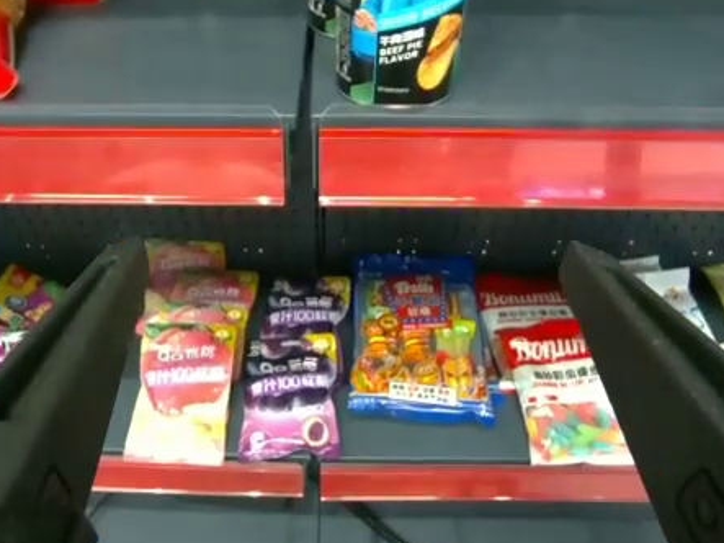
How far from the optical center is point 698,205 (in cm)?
29.6

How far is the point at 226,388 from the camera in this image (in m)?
0.60

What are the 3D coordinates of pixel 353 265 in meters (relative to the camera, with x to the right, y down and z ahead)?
(-0.013, -0.006, 0.722)

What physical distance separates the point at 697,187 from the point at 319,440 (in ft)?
1.37

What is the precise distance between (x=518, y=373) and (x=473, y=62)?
0.40m

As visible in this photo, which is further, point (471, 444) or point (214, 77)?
point (471, 444)

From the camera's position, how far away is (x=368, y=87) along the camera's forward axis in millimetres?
280

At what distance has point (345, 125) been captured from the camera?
0.28m

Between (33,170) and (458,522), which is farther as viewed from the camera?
(458,522)

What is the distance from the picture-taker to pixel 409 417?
59.8cm

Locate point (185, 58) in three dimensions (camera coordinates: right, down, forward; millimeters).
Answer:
(-108, -130, 323)

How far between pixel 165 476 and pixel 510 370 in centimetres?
40.5

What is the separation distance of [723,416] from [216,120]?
0.25 metres

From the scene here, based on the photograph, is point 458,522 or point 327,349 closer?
point 327,349

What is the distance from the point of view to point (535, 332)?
65.8 cm

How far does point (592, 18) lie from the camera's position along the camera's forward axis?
0.39 metres

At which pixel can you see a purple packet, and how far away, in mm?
(285, 386), 609 mm

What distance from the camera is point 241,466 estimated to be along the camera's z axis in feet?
1.84
